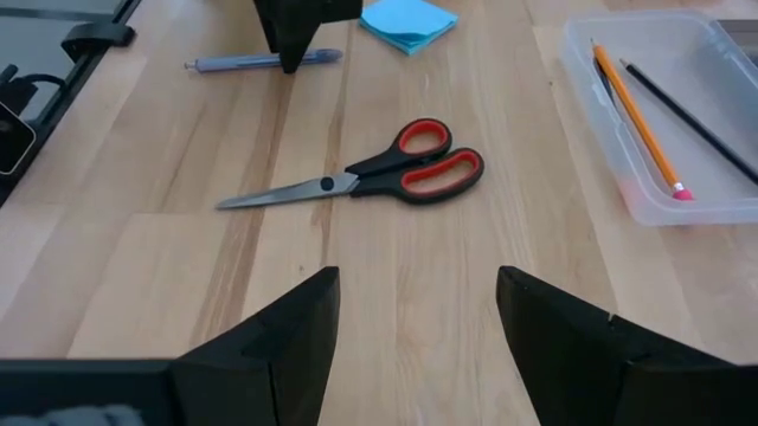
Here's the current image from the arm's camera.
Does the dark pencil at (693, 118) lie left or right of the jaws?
right
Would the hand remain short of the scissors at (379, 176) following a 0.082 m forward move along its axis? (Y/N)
Y
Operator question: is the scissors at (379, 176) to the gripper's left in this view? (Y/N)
Y
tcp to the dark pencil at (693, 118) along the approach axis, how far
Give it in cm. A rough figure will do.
23 cm
